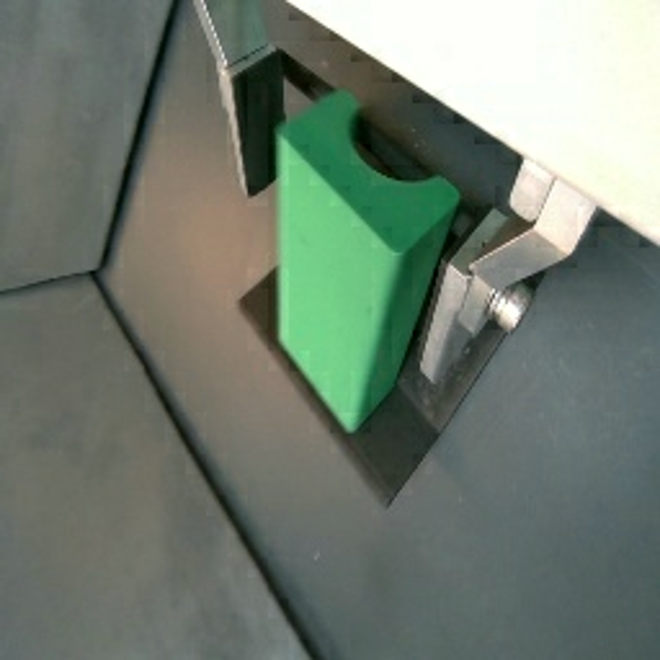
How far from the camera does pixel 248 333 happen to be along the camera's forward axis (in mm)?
283

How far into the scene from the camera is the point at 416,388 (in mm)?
213

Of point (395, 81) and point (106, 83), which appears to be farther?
point (106, 83)

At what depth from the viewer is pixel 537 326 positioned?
186 millimetres

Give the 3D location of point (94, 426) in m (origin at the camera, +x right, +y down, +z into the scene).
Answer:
(-0.184, 0.059, 0.322)

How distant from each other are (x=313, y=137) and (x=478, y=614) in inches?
7.77

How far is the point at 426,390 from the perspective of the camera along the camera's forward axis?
0.689 ft

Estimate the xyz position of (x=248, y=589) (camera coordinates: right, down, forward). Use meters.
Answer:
(-0.051, 0.134, 0.275)

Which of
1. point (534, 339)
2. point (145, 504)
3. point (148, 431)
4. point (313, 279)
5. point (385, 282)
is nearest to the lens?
point (385, 282)

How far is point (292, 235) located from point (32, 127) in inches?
11.13

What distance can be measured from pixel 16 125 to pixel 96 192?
65mm

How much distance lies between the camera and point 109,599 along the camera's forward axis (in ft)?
0.91

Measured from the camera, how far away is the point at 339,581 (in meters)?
0.26

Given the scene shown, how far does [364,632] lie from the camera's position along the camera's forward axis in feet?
0.82

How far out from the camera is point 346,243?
5.43 inches

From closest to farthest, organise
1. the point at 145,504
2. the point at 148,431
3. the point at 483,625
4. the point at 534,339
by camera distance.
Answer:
the point at 534,339
the point at 483,625
the point at 145,504
the point at 148,431

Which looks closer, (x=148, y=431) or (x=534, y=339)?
(x=534, y=339)

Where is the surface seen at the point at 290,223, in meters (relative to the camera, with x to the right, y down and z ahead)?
(-0.013, -0.032, 0.162)

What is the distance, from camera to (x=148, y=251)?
1.107ft

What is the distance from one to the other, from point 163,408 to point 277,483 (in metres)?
0.11

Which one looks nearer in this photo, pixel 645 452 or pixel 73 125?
pixel 645 452

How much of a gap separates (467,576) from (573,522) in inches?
2.25

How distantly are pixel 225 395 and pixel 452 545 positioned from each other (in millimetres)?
173
